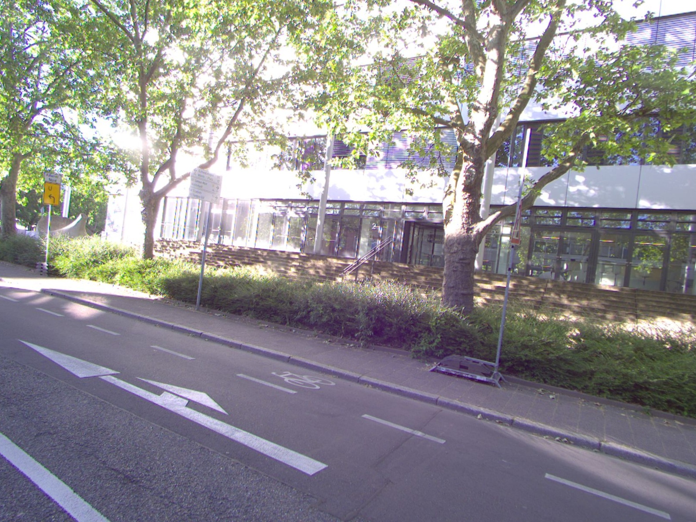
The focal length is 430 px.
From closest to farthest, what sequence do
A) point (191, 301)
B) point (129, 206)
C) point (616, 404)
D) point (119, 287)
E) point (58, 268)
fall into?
point (616, 404)
point (191, 301)
point (119, 287)
point (58, 268)
point (129, 206)

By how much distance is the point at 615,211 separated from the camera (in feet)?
60.4

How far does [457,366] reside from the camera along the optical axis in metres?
7.35

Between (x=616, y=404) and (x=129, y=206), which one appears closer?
(x=616, y=404)

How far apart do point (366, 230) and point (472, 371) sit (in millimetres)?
17848

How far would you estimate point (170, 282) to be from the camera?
12.1 metres

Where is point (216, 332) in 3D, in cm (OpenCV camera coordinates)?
(-274, 143, 877)

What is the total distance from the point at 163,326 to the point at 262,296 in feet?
8.36

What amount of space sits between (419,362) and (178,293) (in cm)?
729

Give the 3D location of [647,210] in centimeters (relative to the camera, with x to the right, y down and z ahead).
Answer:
(1199, -193, 1793)

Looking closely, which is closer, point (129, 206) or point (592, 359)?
point (592, 359)

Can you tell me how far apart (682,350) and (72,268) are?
1639 centimetres

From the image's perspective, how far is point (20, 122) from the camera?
15.8 meters

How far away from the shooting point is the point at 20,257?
53.3 ft

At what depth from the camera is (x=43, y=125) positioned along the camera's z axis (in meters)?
16.7

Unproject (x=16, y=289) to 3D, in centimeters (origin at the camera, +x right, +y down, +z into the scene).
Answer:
(-926, 75, 1150)

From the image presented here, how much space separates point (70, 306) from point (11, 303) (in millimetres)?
1177

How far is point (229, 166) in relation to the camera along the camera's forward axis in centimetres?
2945

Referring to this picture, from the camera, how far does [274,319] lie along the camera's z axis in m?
10.2

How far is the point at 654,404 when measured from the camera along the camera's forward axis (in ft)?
21.8

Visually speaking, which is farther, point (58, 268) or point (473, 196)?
point (58, 268)

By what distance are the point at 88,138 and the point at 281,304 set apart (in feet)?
55.8

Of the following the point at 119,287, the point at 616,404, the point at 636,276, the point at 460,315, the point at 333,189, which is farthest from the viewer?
the point at 333,189
